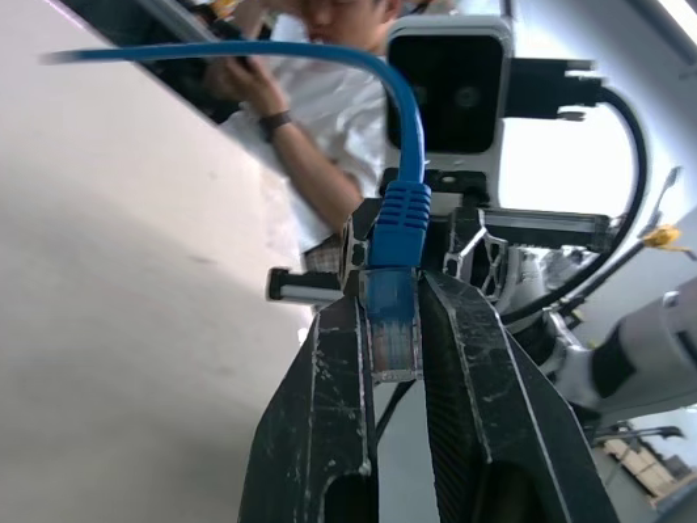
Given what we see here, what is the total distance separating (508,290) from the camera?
0.858 ft

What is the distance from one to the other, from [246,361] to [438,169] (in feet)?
0.559

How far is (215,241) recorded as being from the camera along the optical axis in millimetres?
398

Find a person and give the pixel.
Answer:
(317, 104)

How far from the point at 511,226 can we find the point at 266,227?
0.339 meters

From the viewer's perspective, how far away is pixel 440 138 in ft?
0.627

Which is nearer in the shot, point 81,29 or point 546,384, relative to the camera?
point 546,384

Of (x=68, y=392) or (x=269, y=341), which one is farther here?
(x=269, y=341)

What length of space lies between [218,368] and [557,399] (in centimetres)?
23.8

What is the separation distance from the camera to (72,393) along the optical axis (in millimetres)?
199

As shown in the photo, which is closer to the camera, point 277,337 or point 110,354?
point 110,354

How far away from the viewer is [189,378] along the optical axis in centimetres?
25.6

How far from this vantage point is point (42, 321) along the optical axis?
8.58 inches

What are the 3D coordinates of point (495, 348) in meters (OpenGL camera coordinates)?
(0.021, -0.012, -0.072)

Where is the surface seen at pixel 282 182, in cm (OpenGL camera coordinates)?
(-8.2, 9.7, -64.3)

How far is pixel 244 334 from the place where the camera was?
12.76 inches

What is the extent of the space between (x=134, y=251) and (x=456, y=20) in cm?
22.5

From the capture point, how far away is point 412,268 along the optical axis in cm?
10.0
